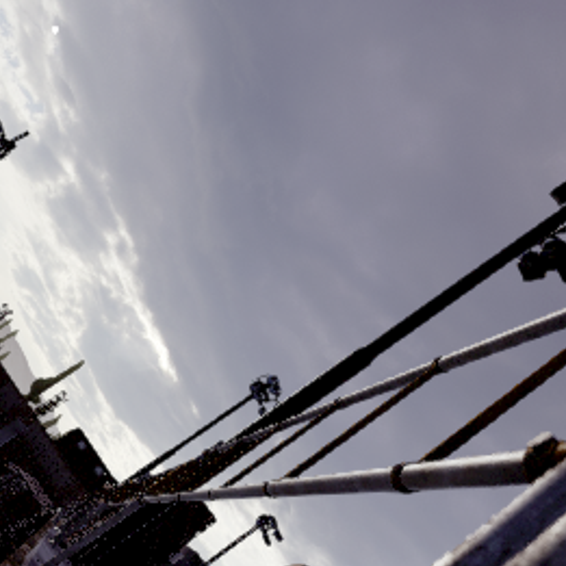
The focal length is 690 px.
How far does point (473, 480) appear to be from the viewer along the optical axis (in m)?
0.76

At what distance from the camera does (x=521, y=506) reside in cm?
56

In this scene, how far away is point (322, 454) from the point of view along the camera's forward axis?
153 centimetres

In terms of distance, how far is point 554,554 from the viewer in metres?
0.37
